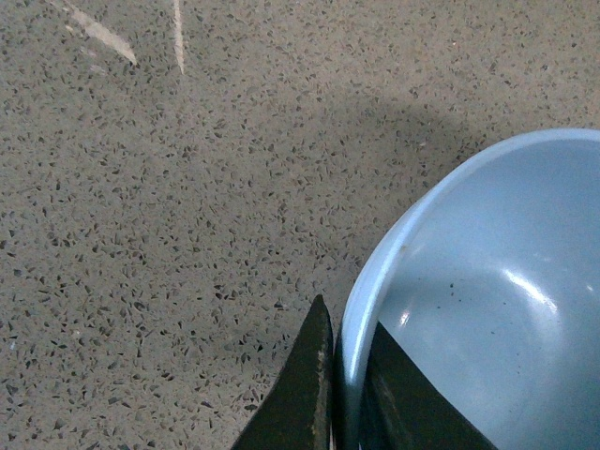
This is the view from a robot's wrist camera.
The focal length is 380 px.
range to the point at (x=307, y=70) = 17 centimetres
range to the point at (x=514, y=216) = 12 centimetres
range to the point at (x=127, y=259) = 14 centimetres
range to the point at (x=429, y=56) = 18 centimetres
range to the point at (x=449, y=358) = 13 centimetres
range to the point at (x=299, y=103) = 16 centimetres
